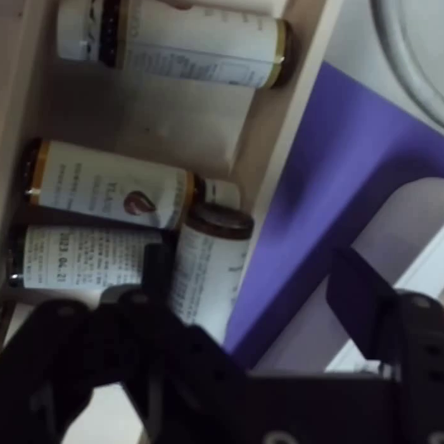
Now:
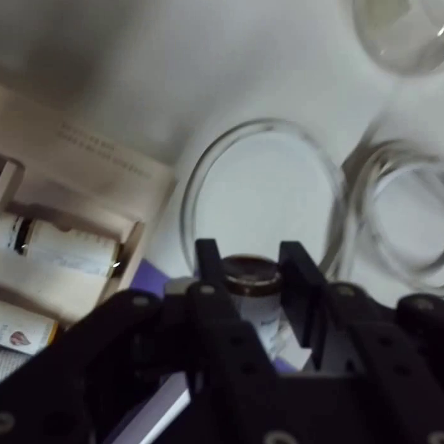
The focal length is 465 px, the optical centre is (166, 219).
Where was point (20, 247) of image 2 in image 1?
[108, 53]
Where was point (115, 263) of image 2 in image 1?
[282, 57]
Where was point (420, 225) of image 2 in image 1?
out of view
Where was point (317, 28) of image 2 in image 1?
out of view
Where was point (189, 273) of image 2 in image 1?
[385, 67]
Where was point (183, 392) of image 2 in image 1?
[412, 261]
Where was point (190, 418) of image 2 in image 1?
on the gripper
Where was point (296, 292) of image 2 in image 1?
on the gripper
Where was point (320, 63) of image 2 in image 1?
out of view
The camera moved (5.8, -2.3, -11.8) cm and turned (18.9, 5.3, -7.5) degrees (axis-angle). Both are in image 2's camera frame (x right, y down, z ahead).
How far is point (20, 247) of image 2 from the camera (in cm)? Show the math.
In image 1: (108, 53)
Lens distortion: small
Corrected for the turn = (108, 53) rotated by (-18.9, -5.3, 7.5) degrees = (80, 203)
Shift in x = 80 - 20 = 60 px
Pixels from centre = 80 - 166 = -86 px
Depth = (focal length * move right - pixels from centre * move ahead) / shift = (465 * 5.8 - (-86) * (-11.8)) / 60 = (2697 - 1014.8) / 60 = 1682.2 / 60 = 28.0 cm
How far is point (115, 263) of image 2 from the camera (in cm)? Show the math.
In image 1: (282, 57)
Lens distortion: small
Corrected for the turn = (282, 57) rotated by (-18.9, -5.3, 7.5) degrees = (241, 230)
Shift in x = 241 - 115 = 126 px
Pixels from centre = 241 - 166 = 75 px
Depth = (focal length * move right - pixels from centre * move ahead) / shift = (465 * 5.8 - 75 * (-11.8)) / 126 = (2697 - (-885)) / 126 = 3582 / 126 = 28.4 cm
